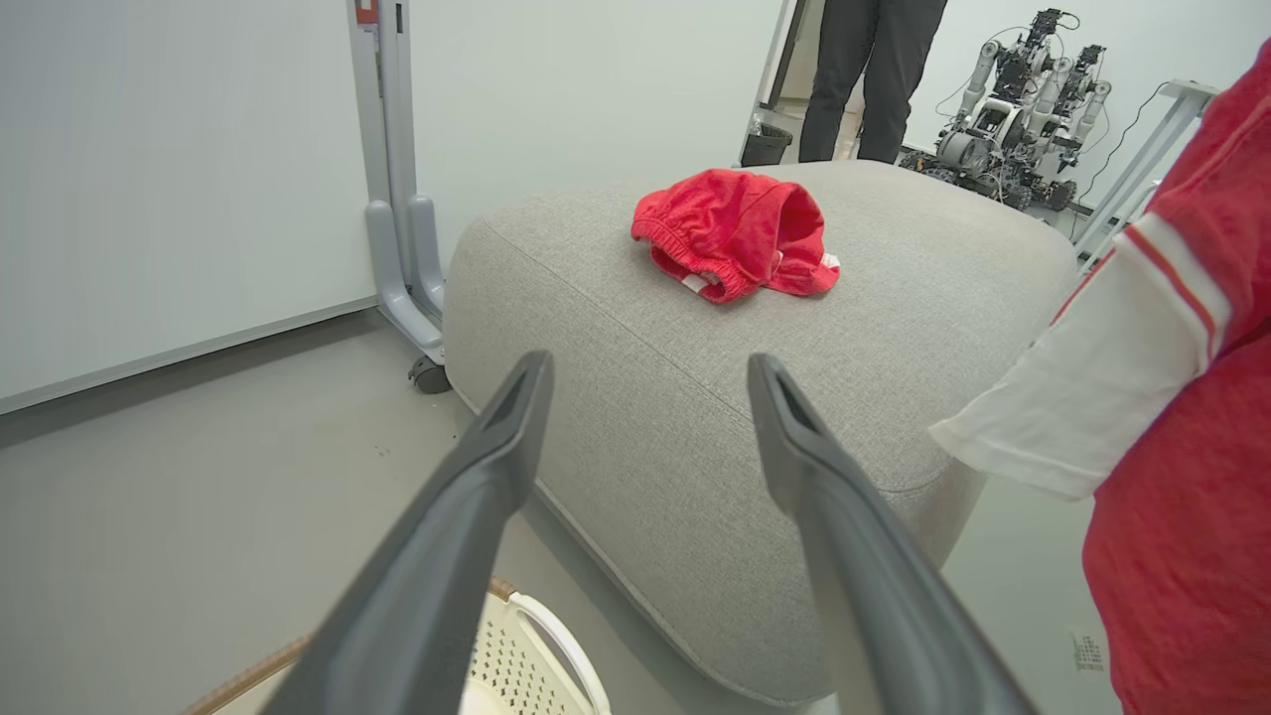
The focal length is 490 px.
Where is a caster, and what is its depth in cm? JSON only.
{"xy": [430, 378], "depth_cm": 73.8}
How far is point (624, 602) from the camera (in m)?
0.54
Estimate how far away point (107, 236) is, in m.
0.51
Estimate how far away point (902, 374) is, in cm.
37.3
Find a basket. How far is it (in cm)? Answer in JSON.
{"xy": [518, 676], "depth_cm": 40.7}
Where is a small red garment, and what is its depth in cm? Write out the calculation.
Location: (730, 224)
Endpoints: (727, 170), (739, 297)
Size in pixels = √((739 − 727)² + (297 − 170)²) = 128 px
Physical size ≈ 10.5 cm
Distance = focal length × physical size / size in pixels = 490 × 10.5 / 128 = 40.2 cm
